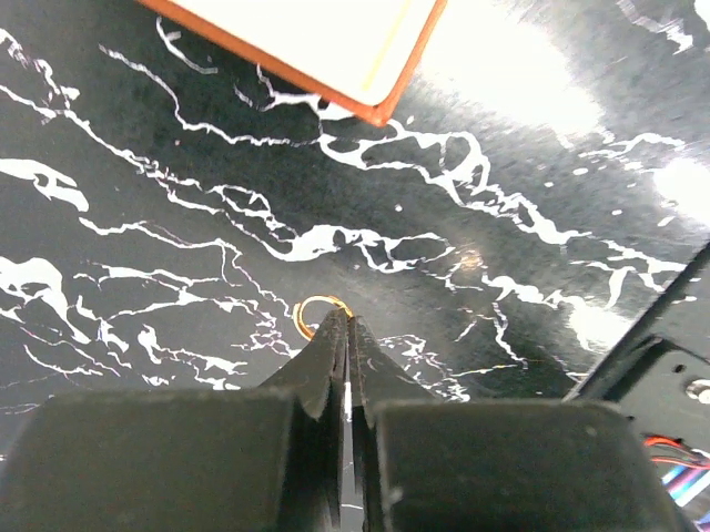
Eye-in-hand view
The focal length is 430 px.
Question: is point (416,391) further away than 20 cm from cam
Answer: nope

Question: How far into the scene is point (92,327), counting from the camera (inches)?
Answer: 8.7 in

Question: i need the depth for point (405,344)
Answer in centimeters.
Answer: 23.4 cm

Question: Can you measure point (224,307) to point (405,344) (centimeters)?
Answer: 9.7 cm

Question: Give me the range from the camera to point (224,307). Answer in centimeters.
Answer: 22.0 cm

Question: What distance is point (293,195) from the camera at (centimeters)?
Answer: 19.8 cm

